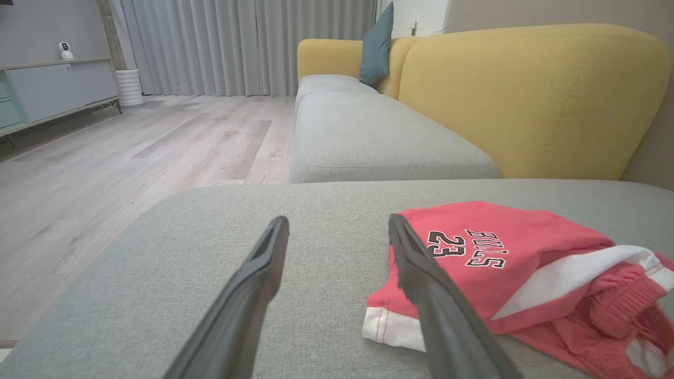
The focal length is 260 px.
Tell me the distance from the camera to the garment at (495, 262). 19.6 cm
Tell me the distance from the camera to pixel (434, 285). 7.3 cm
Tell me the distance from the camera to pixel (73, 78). 184.4 cm
